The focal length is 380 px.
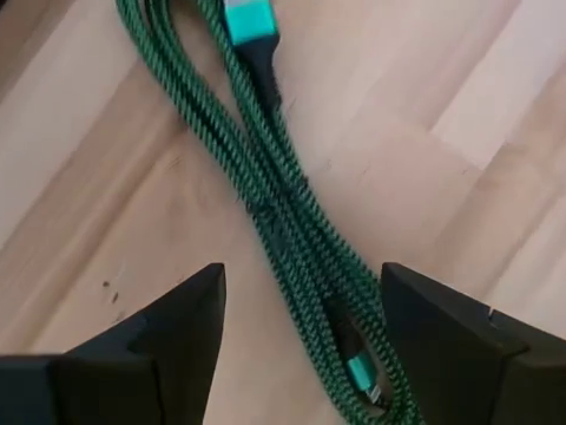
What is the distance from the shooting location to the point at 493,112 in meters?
0.121

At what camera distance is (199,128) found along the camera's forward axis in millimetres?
108

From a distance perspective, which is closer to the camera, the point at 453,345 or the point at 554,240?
the point at 453,345

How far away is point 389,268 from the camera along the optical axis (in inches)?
4.09

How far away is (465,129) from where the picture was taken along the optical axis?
121 millimetres

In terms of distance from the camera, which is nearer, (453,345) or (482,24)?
(453,345)

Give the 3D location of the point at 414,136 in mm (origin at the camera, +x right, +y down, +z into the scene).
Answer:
(41, -24, 120)

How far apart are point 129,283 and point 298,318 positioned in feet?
0.171

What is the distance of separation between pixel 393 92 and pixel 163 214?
3.13 inches

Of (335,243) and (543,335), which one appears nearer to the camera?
(543,335)

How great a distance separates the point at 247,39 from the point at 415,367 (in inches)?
3.64

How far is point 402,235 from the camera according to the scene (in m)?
0.120

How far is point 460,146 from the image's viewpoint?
121mm

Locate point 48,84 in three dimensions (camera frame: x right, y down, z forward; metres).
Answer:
(-0.069, -0.038, 0.110)

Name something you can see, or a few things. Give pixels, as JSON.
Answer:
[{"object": "green USB cable", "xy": [281, 188]}]

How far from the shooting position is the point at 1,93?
10.9cm

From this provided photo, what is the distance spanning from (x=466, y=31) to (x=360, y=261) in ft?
0.259

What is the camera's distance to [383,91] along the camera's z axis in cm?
11.8
